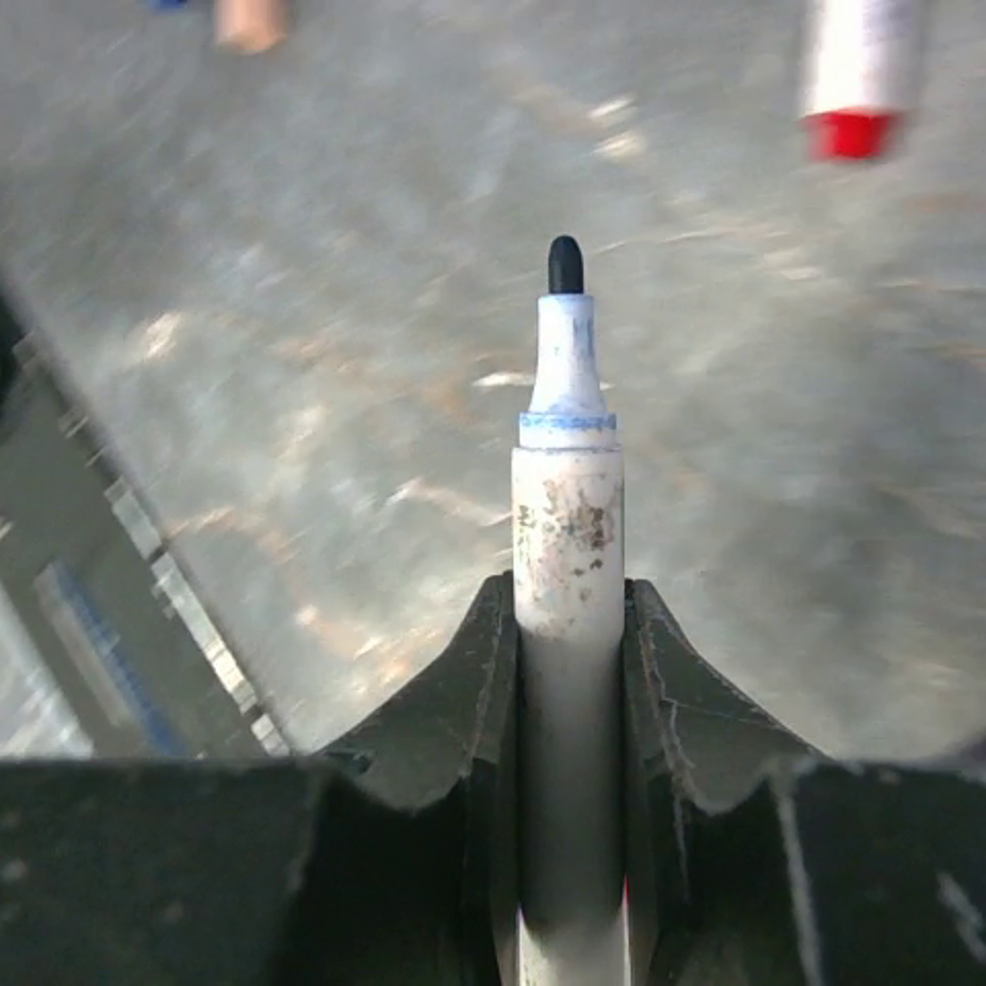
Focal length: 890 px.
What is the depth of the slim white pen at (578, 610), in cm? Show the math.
Actual span ≈ 1.4 cm
Edge pixels: (517, 611), (623, 610)
Apparent span = √((623 - 517)² + (611 - 610)²) = 106 px
Depth = focal length × actual span / apparent span = 890 × 1.4 / 106 = 11.8 cm
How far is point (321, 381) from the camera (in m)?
0.240
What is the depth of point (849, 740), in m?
0.177
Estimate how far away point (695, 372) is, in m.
0.178
